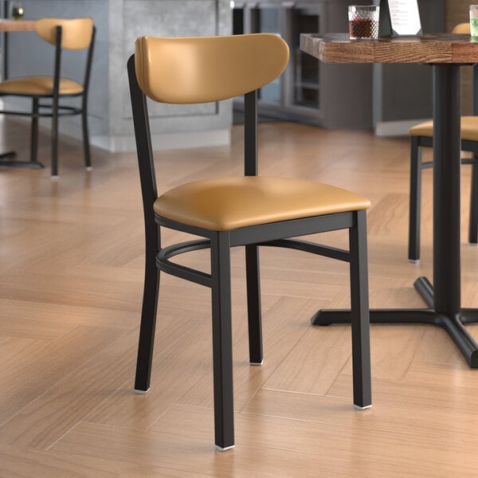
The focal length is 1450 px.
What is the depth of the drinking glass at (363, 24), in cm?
358.8
